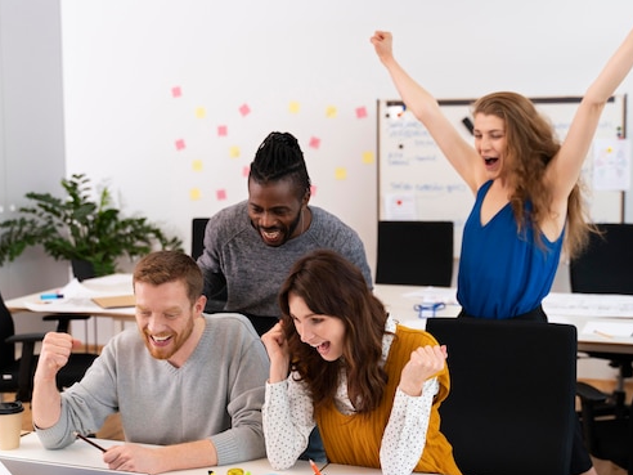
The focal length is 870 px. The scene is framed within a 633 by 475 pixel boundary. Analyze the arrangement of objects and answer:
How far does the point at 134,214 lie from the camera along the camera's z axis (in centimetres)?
616

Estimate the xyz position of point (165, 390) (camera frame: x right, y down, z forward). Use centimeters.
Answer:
(-39, 39, 223)

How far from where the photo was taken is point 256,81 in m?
5.81

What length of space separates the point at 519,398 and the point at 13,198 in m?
4.78

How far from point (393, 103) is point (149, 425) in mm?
3561

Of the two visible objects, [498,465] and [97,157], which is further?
[97,157]

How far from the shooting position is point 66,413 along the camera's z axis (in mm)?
2147

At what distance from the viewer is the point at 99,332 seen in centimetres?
637

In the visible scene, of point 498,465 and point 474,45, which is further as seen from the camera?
point 474,45

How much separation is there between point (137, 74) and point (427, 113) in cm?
364

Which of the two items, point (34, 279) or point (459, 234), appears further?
point (34, 279)

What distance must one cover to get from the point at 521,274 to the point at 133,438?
1212 millimetres

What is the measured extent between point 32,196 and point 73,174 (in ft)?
1.22

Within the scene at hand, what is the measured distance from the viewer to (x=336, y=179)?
5681mm

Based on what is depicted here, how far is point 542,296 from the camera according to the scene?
2.65m

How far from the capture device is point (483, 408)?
2241 millimetres

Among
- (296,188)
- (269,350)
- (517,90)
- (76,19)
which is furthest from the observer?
(76,19)

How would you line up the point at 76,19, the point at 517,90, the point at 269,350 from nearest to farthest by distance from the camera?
the point at 269,350 < the point at 517,90 < the point at 76,19

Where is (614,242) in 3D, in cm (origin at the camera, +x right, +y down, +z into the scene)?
(157, 3, 453)

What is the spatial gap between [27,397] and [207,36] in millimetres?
2965

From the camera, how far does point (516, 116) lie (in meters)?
2.55

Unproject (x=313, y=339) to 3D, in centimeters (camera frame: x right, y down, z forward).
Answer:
(-1, 23, 193)

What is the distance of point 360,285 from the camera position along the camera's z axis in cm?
198
